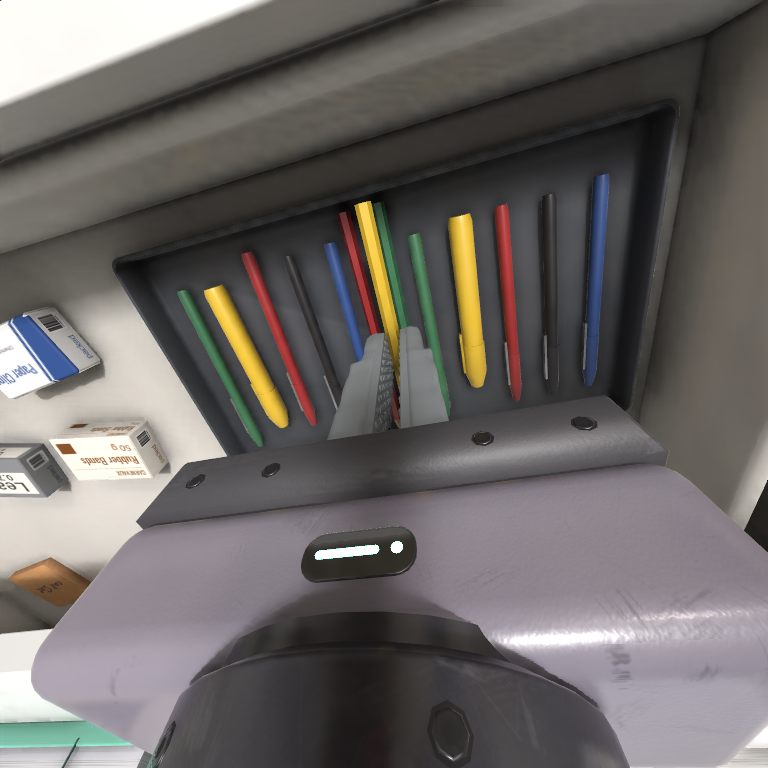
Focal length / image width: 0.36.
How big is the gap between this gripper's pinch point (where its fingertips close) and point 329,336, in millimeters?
73

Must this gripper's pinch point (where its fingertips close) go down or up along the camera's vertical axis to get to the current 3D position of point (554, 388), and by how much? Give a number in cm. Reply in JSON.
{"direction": "down", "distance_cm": 2.4}

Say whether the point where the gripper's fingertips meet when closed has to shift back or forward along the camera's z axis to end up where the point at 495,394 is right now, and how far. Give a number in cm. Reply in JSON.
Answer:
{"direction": "forward", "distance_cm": 7.1}

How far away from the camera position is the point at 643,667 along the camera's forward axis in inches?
1.36

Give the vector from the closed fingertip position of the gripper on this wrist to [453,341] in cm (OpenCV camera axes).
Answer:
(4.6, -1.2, 5.1)

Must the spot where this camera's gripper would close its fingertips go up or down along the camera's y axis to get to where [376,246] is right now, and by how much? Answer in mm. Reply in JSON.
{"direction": "up", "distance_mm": 47}

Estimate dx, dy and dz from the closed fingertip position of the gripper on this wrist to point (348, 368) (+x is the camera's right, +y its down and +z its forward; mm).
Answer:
(-36, 8, 64)

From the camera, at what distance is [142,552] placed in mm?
61

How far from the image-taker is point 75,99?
0.311 feet

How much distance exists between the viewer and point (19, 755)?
24.8 cm

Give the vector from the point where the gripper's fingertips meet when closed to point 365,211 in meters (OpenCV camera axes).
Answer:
(-0.016, -0.061, -0.039)

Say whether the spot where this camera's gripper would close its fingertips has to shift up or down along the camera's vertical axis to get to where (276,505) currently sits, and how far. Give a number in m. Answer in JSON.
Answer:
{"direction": "down", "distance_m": 0.047}

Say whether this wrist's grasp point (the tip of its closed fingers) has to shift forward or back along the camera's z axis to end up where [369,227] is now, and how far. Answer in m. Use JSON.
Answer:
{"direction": "back", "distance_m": 0.036}

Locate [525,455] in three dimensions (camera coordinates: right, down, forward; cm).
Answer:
(2.8, 1.4, 6.0)

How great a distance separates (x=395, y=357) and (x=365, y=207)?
78mm

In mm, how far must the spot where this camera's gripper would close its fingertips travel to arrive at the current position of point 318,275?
82

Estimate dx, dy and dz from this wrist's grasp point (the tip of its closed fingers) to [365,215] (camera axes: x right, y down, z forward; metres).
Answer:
(-0.016, -0.059, -0.038)

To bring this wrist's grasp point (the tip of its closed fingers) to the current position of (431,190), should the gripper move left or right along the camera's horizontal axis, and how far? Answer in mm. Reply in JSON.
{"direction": "right", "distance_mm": 22}
